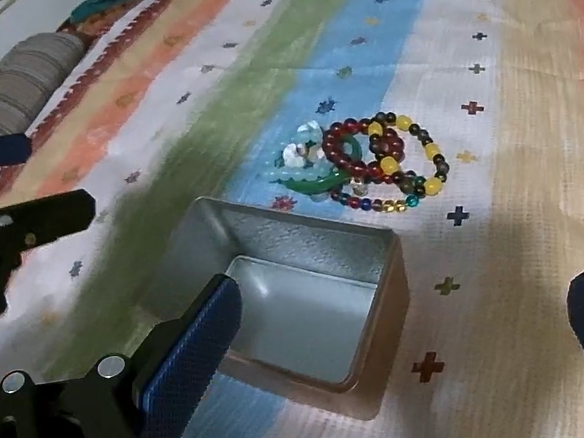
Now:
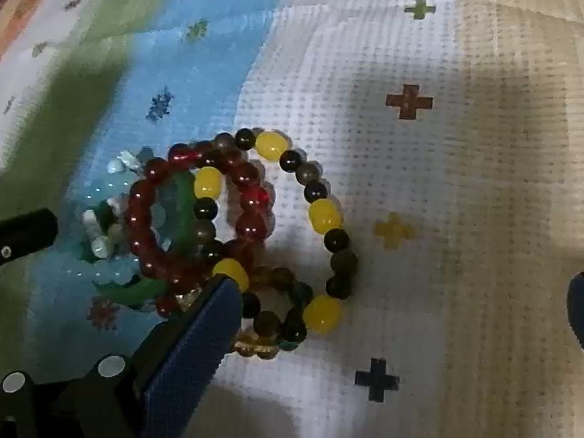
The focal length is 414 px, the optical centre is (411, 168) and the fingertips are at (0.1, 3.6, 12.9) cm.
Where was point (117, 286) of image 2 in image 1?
[307, 181]
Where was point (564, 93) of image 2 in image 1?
[549, 106]
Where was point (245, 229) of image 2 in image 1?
[392, 153]
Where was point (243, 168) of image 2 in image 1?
[389, 131]
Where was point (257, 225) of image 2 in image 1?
[398, 152]
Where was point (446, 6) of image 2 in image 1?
[490, 68]
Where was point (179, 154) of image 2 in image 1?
[351, 123]
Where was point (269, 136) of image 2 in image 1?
[403, 117]
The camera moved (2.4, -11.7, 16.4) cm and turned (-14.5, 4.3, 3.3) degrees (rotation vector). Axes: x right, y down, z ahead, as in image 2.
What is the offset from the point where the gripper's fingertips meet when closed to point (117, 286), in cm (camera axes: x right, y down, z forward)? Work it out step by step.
Same point in image 1: (307, 181)
Lens distortion: too large to triangulate
Depth by eye ≈ 14.6 cm
Right of the camera ≈ -13.3 cm
Down from the camera ≈ 5.3 cm
Offset = (right, down, depth) − fingertips = (-13.3, 5.3, 14.6) − (0.1, 3.6, 12.9) = (-13.4, 1.7, 1.7) cm
If I closed now, would that point be between the fingertips? no
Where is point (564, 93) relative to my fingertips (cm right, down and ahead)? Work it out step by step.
Same point in image 1: (549, 106)
Lens distortion: small
Corrected for the turn = (549, 106) rotated by (14.5, -4.3, -3.3) degrees = (517, -13)
Disparity in y = -13 − 93 = -106 px
Pixels from centre = -13 − 168 = -181 px
Depth = (focal length × move down − pixels from centre × move ahead) ÷ disparity = (414 × (-11.7) − (-181) × 16.4) ÷ (-106) = (-4843.8 − (-2968.4)) ÷ (-106) = -1875.4 ÷ (-106) = 17.7 cm
Right of the camera ≈ 6.9 cm
Down from the camera ≈ -3.4 cm
Offset = (right, down, depth) − fingertips = (6.9, -3.4, 17.7) − (0.1, 3.6, 12.9) = (6.8, -7.0, 4.8) cm
If I closed now, would that point be between the fingertips? no
